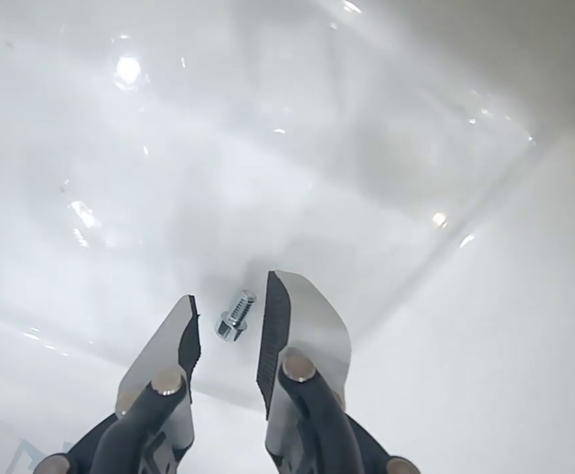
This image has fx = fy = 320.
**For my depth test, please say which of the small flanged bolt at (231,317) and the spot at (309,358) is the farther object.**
small flanged bolt at (231,317)

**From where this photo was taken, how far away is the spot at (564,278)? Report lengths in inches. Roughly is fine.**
6

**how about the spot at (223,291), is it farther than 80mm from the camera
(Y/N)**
Y

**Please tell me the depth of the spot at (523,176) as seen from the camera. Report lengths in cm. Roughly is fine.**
14

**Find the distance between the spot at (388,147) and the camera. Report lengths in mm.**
132

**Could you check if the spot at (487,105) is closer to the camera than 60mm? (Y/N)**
N

